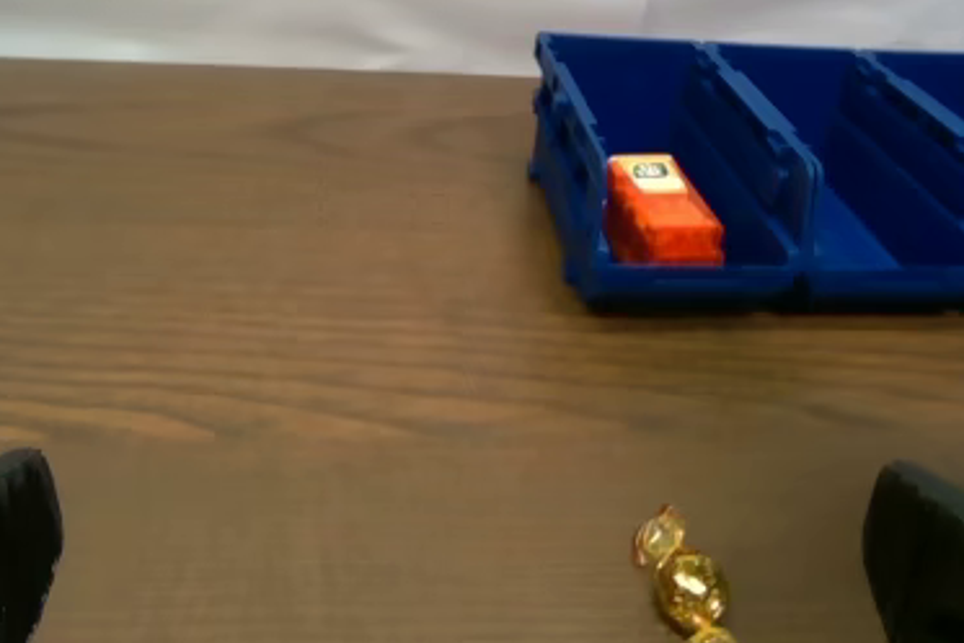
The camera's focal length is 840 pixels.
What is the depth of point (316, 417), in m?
0.329
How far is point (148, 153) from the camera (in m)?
0.494
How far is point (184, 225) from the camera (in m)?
0.434
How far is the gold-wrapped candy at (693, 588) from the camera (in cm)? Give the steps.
Physical span ~ 2.4 cm
Endpoints: (657, 607), (721, 574)
Span in pixels = sqrt((721 - 657)**2 + (607 - 574)**2) = 72 px
Distance = focal length * physical span / span in pixels = 840 * 2.4 / 72 = 28.0 cm
